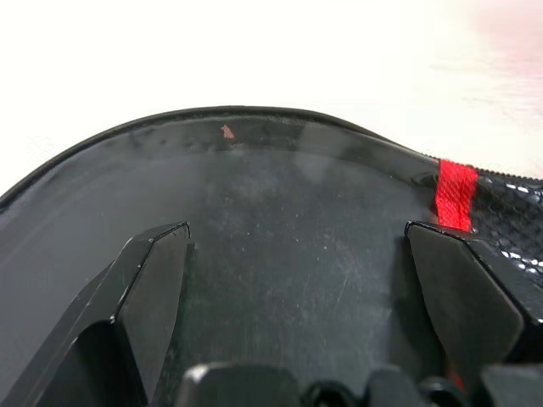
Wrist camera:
Query: farther from camera: the point at (x=81, y=305) or the point at (x=141, y=204)?
Result: point at (x=141, y=204)
Query: farther from camera: the point at (x=348, y=320) or the point at (x=139, y=378)?
Result: point at (x=348, y=320)
Query: farther from camera: the point at (x=141, y=293) or the point at (x=65, y=169)?
Result: point at (x=65, y=169)
